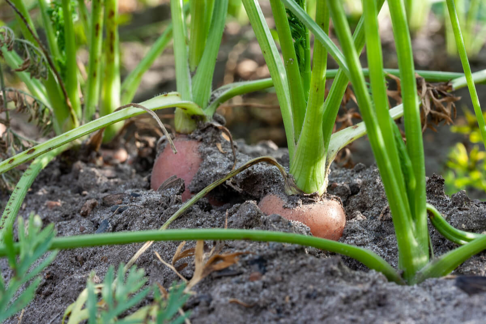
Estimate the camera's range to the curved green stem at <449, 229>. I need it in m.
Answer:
0.249
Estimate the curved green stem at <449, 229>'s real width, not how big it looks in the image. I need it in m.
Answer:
0.005
